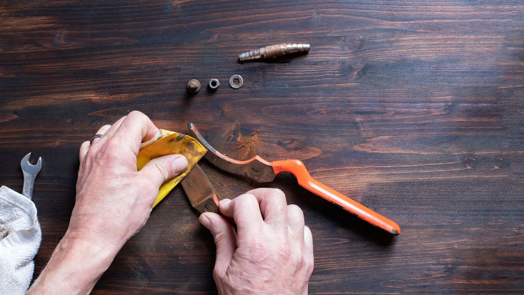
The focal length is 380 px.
* **length of the rusty metal tool part @ (x=302, y=178):** 21cm
* **the yellow sandpaper physical width:** 6cm
* **the rusty metal tool part @ (x=302, y=178) observed depth:** 34cm
